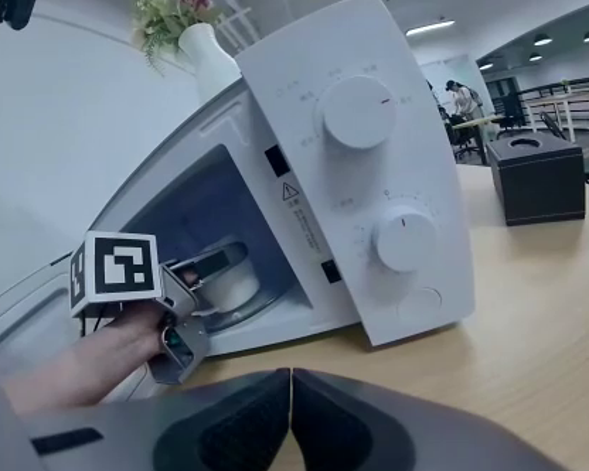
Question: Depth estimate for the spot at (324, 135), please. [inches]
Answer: Around 4.7 inches.

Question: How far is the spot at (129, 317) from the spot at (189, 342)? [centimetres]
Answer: Looks like 6.6 centimetres.

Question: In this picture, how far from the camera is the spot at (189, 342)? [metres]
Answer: I'd estimate 0.189 metres.

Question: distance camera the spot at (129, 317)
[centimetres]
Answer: It's 16.9 centimetres away.

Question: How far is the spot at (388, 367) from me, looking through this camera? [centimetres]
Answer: Around 15.5 centimetres.

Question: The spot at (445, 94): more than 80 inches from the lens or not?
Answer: Yes.

